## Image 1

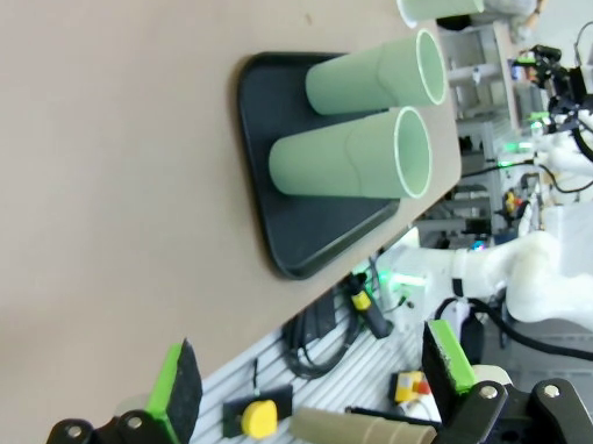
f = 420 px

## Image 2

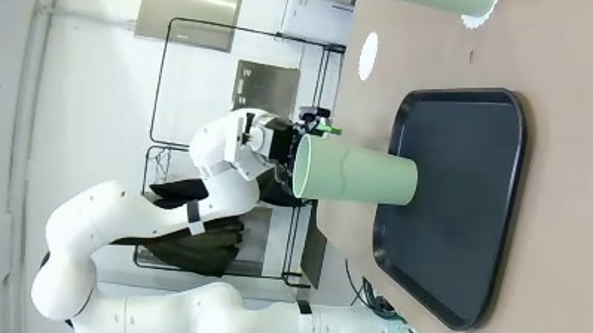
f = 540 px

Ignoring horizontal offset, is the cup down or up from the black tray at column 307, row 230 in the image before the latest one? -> up
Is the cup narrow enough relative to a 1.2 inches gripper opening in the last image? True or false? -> False
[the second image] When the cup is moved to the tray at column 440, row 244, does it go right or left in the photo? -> right
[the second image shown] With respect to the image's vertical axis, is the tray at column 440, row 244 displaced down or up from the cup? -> down
